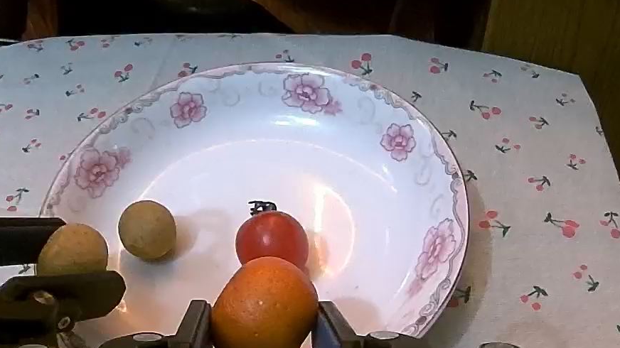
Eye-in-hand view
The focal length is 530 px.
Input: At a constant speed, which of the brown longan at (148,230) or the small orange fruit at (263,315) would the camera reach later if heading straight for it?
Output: The brown longan
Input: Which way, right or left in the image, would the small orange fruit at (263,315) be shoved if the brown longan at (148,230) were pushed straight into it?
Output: Right
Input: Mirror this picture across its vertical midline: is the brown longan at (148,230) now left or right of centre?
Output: Right
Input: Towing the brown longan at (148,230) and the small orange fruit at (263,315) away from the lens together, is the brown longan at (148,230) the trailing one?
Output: No
